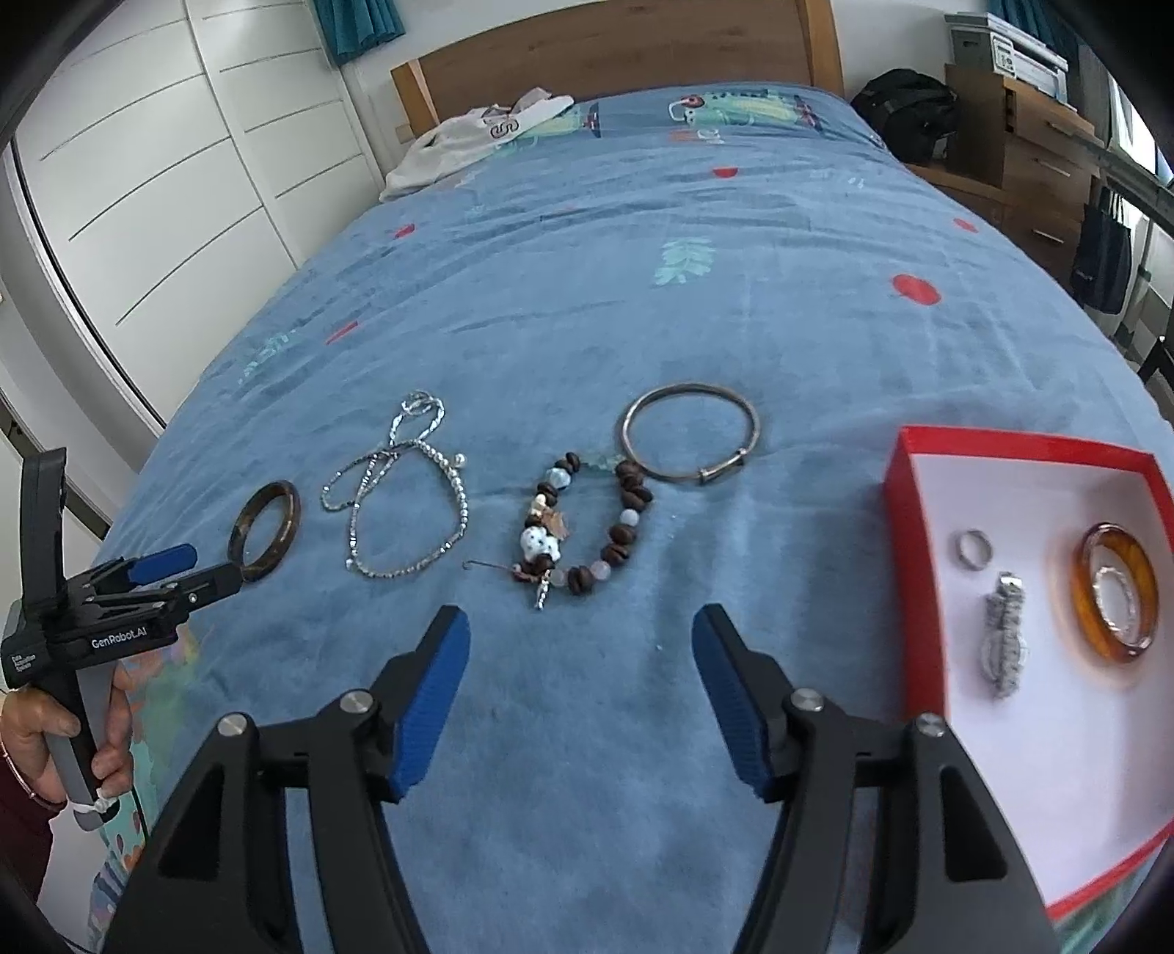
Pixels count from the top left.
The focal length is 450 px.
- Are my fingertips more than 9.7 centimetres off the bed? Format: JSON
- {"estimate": false}
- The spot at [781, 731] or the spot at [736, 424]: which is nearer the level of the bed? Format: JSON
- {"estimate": "spot at [736, 424]"}
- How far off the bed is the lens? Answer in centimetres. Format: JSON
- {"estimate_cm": 16.3}
